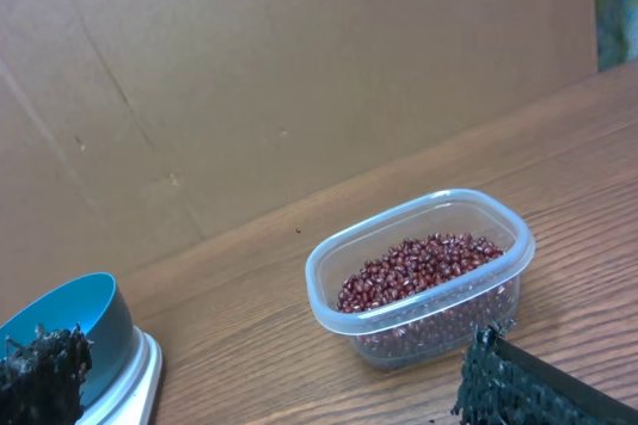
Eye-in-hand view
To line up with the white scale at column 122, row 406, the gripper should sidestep left.
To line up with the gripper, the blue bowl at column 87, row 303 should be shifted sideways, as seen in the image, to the right.
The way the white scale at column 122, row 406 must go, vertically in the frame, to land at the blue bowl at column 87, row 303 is up.
